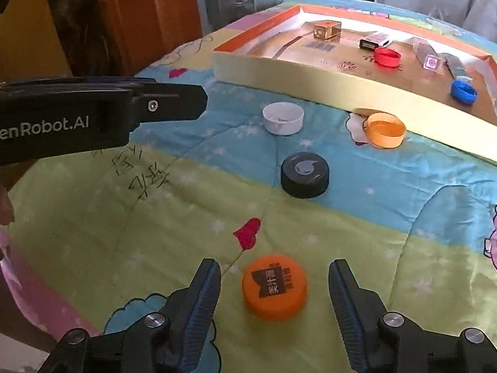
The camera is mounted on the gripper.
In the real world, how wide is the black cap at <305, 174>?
about 1.1 in
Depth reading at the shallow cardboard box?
about 8.3 in
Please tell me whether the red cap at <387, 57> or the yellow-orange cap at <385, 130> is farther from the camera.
the red cap
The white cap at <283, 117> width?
about 1.1 in
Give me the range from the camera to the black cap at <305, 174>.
about 6.4 in
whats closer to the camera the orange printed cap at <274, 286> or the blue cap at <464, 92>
the orange printed cap
